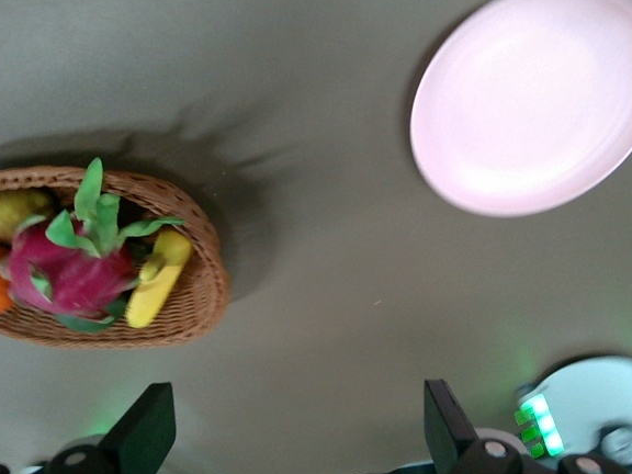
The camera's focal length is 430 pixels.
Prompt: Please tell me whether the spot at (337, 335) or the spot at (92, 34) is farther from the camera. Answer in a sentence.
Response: Given the spot at (337, 335) and the spot at (92, 34), the farther one from the lens is the spot at (337, 335).

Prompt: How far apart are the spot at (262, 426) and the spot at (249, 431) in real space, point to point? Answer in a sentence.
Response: The segment joining the spot at (262, 426) and the spot at (249, 431) has a length of 3.3 centimeters.

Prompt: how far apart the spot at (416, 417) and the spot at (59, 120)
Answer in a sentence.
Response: From the spot at (416, 417) to the spot at (59, 120) it is 64.0 centimeters.

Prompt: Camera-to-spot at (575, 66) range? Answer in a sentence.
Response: Along the camera's viewing axis, the spot at (575, 66) is 33.1 centimeters out.

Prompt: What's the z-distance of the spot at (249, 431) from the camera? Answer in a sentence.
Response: The spot at (249, 431) appears at a camera distance of 75.4 centimeters.

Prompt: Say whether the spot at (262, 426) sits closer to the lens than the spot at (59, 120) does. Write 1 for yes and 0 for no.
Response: 0

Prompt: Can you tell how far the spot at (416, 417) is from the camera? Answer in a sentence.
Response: From the look of it, the spot at (416, 417) is 68.7 centimeters from the camera.

